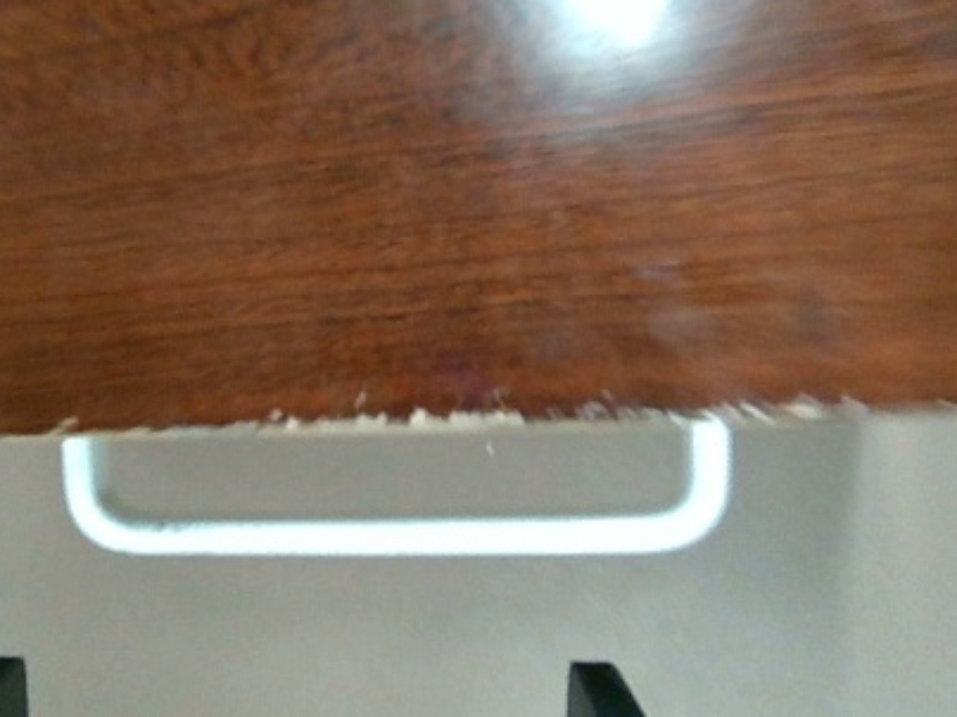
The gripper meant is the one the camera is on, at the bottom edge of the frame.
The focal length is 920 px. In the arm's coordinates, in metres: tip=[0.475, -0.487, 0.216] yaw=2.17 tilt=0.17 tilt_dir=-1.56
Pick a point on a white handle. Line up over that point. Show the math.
White handle: at (587, 535)
Where the gripper would land: (405, 510)
Offset right in the picture ≈ 0.075 m
Offset up in the picture ≈ -0.010 m
Picture right, in the arm's axes = (cos(yaw), sin(yaw)) = (cos(2.17), sin(2.17)) = (-0.564, 0.826)
Picture up, in the arm's axes = (-sin(yaw), cos(yaw)) = (-0.826, -0.564)
Move = offset right × picture right + offset up × picture up = 0.075 × (-0.564, 0.826) + (-0.010) × (-0.826, -0.564) = (-0.034, 0.068) m
Target = tip + move = (0.475, -0.487) + (-0.034, 0.068) = (0.441, -0.419) m
Distance to move = √((-0.034)² + 0.068²) = 0.076 m
Lined up before the move (within 0.02 m)? 0.076 ≥ 0.02, so no
